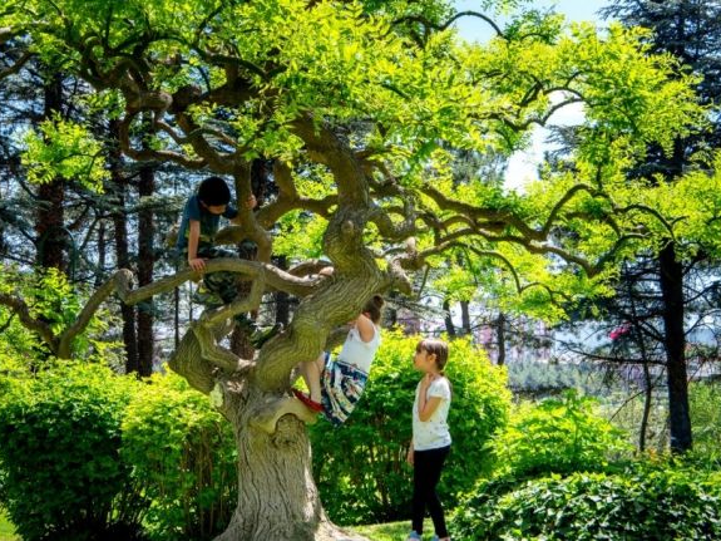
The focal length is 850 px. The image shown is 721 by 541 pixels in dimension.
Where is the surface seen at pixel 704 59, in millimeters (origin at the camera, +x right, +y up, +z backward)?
(8944, 5484, -22124)

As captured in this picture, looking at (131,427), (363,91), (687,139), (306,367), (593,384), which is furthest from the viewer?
(593,384)

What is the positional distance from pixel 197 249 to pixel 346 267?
3.91 feet

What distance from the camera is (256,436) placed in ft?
23.1

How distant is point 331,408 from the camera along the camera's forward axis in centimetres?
698

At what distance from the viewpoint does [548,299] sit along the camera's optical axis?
11422 mm

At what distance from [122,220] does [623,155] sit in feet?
41.5

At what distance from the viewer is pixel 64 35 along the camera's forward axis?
669cm

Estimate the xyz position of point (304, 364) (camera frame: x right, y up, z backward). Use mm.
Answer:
(-464, -774, -7038)

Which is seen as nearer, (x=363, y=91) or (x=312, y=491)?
(x=363, y=91)

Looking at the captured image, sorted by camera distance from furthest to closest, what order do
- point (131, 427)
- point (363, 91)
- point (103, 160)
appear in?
point (103, 160)
point (131, 427)
point (363, 91)

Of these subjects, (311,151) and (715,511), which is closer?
(715,511)

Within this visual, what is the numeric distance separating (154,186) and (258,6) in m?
17.1

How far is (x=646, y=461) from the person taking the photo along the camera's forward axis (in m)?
7.47

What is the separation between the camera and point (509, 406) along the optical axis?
10213 mm

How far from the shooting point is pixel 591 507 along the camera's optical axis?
6.12 meters

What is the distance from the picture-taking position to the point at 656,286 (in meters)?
23.8

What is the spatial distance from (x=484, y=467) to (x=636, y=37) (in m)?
4.85

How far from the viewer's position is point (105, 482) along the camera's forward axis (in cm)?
947

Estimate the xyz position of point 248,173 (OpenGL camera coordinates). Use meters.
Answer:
(-0.98, 0.85, -7.55)

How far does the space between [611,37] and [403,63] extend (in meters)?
2.68

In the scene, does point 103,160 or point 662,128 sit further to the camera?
point 103,160

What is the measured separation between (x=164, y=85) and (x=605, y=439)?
5.59 meters
